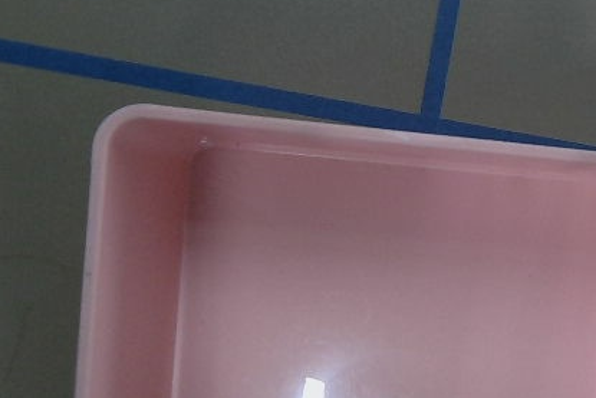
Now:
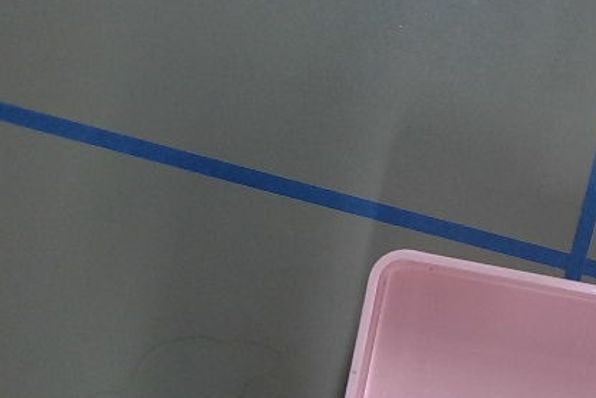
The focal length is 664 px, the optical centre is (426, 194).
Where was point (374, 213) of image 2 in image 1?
[166, 82]
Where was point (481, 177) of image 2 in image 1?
[301, 27]
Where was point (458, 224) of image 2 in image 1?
[277, 89]
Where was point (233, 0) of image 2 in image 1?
out of view
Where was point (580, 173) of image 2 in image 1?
[425, 14]
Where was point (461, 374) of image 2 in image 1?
[297, 269]
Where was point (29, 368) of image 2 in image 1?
out of view
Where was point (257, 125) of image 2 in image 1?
out of view
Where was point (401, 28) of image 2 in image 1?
out of view
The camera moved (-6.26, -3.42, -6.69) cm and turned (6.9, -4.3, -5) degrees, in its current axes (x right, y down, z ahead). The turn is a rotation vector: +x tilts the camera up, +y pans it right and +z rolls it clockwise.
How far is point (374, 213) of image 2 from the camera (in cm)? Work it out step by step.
In image 1: (166, 82)
Lens distortion: small
Corrected for the turn = (166, 82) rotated by (-6.9, 4.3, 5) degrees = (232, 146)
Disparity in x = 232 - 374 = -142 px
Pixels from centre = 232 - 426 = -194 px
Depth = (focal length · move right - pixels from centre · move ahead) / disparity = (664 · (-6.26) - (-194) · (-6.69)) / (-142) = (-4156.64 - 1297.86) / (-142) = -5454.5 / (-142) = 38.4 cm
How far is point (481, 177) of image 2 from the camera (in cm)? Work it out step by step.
In image 1: (301, 27)
Lens distortion: small
Corrected for the turn = (301, 27) rotated by (-6.9, 4.3, 5) degrees = (365, 103)
Disparity in x = 365 - 481 = -116 px
Pixels from centre = 365 - 426 = -61 px
Depth = (focal length · move right - pixels from centre · move ahead) / disparity = (664 · (-6.26) - (-61) · (-6.69)) / (-116) = (-4156.64 - 408.09) / (-116) = -4564.73 / (-116) = 39.4 cm
